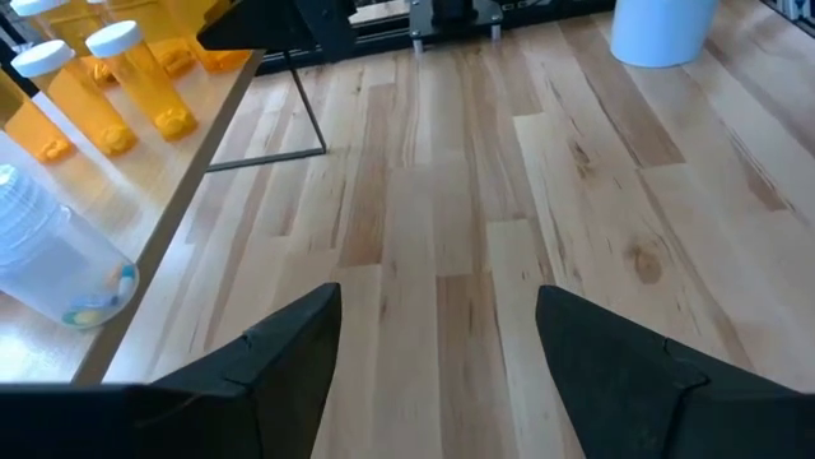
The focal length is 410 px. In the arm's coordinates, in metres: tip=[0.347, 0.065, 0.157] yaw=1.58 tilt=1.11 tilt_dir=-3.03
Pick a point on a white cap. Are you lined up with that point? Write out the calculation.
White cap: pixel (115, 38)
Going straight down, the gripper lands: below the picture
Gap right in the picture ≈ -0.156 m
Gap up in the picture ≈ 0.152 m
Picture right, in the arm's axes = (cos(yaw), sin(yaw)) = (cos(1.58), sin(1.58)) = (-0.009, 1.000)
Picture up, in the arm's axes = (-sin(yaw), cos(yaw)) = (-1.000, -0.009)
Move = gap right * picture right + gap up * picture up = -0.156 * (-0.009, 1.000) + 0.152 * (-1.000, -0.009) = (-0.151, -0.157) m
New position = tip + move = (0.347, 0.065) + (-0.151, -0.157) = (0.196, -0.092) m
Distance to move = sqrt((-0.151)^2 + (-0.157)^2) = 0.218 m
Lined up (within 0.02 m)? 0.218 >= 0.02, so no
